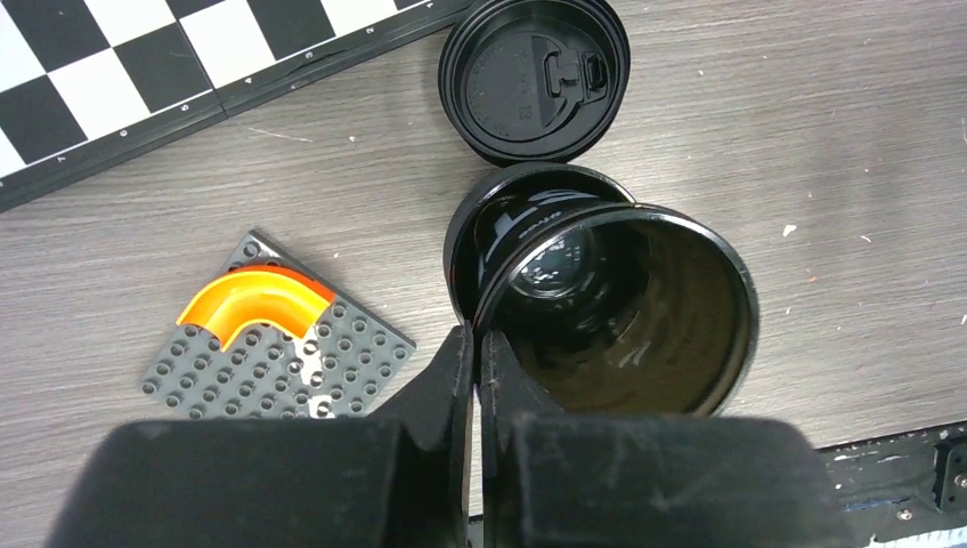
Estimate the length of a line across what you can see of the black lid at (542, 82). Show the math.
Actual size ≈ 9.1 cm
Edge pixels: (439, 82), (626, 82)
Size in pixels = 626 - 439 = 187 px
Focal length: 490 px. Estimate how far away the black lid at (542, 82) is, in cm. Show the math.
Distance = focal length * actual size / size in pixels = 490 * 9.1 / 187 = 23.8 cm
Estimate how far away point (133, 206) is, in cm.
29.0
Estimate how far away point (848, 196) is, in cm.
35.2
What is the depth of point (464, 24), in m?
0.24
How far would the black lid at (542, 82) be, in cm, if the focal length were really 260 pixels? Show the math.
Distance = focal length * actual size / size in pixels = 260 * 9.1 / 187 = 12.7 cm
